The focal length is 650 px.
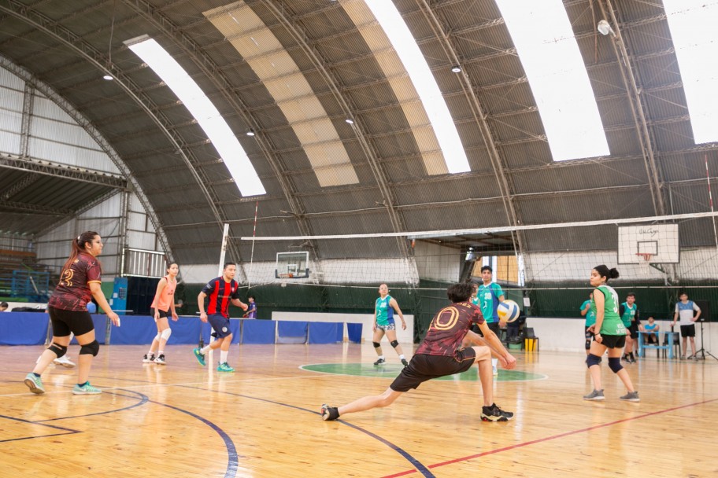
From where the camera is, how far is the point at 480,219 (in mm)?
29266

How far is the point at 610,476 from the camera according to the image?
13.5ft

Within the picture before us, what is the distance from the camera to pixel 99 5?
27.8 metres

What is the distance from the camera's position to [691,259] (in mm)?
25531

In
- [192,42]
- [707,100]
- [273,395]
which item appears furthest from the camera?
[192,42]

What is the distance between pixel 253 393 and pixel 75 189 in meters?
35.7

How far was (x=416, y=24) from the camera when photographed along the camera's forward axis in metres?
24.6

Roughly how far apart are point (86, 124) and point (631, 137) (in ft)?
93.3

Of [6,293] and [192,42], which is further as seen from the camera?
[6,293]

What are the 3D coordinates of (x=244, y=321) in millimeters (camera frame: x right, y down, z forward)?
(-4039, 2901, 22859)

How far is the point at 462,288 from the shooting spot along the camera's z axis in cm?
610

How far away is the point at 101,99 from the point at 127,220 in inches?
292

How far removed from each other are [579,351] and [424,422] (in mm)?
21462

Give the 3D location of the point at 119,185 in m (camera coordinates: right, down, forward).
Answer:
(-14.05, -3.11, 38.00)

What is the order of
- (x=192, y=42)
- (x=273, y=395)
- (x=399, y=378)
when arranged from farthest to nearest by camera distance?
(x=192, y=42) → (x=273, y=395) → (x=399, y=378)

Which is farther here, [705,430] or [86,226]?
[86,226]

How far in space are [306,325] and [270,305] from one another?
1169 cm

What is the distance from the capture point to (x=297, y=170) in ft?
107

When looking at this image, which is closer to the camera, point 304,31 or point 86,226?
point 304,31

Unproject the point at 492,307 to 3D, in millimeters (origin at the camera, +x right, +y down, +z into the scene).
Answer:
(2390, 1219, 11609)

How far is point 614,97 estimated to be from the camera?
2389cm

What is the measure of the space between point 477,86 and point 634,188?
291 inches

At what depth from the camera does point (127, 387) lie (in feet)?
25.8
